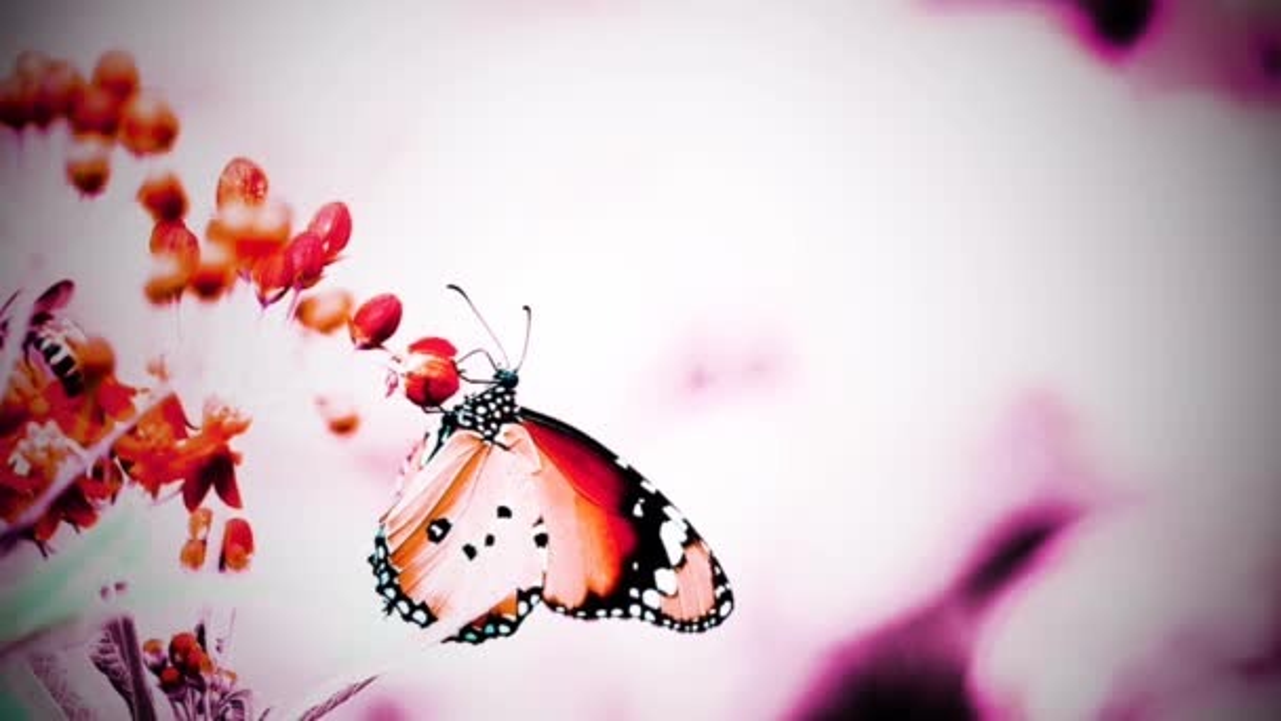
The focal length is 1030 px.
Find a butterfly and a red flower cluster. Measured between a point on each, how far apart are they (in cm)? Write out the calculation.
Butterfly: at (534, 525), depth ≈ 14.4 cm
Red flower cluster: at (239, 241), depth ≈ 14.2 cm
Offset in the image plane ≈ 5.7 cm
Depth offset = 14.4 - 14.2 = 0.2 cm
Distance = √(offset in the image plane² + depth offset²) = √(5.7² + 0.2²) = 5.7 cm
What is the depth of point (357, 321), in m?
0.141
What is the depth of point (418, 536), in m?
0.142
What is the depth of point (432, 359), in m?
0.141
